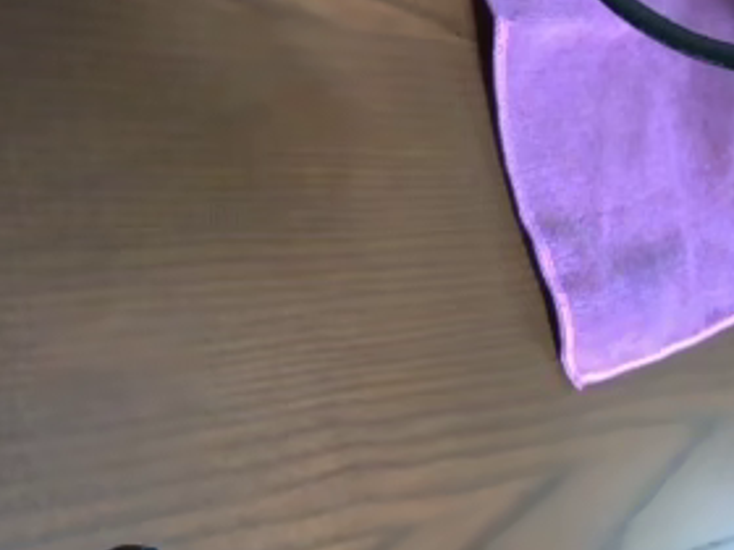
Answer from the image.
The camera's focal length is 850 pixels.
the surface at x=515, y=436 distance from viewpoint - 33.7 cm
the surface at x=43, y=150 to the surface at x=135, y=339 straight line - 5.8 cm
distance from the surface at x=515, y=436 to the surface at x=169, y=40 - 18.9 cm
